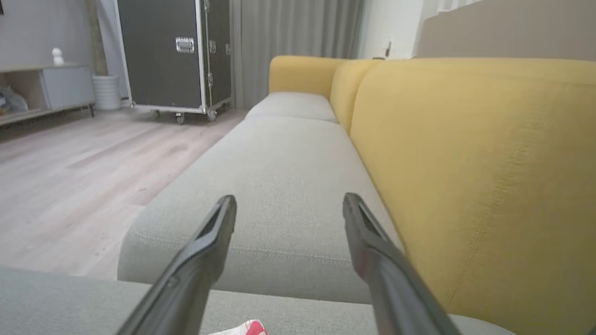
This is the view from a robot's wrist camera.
(1) From the camera, how far is the surface at column 108, row 66? Answer in m.
Solution: 2.91
(2) Ranking the surface at column 257, row 34 and the surface at column 553, row 313 by distance from the camera, which comes out farther?
Solution: surface at column 257, row 34
(3) camera to the surface at column 39, row 31 distance pls
Answer in m.
Solution: 2.19
(4) If I'm looking through this camera, how far away is the surface at column 59, row 150? Answer in m.
Solution: 1.66
(5) Depth to the surface at column 16, row 216, please. Answer in m.
Solution: 0.99
(6) From where this photo was taken, how far away is the surface at column 392, row 317? Answer in m.
Solution: 0.06
(7) How far is the surface at column 16, row 216 from the surface at column 392, row 317? Answer in m.
Solution: 1.51
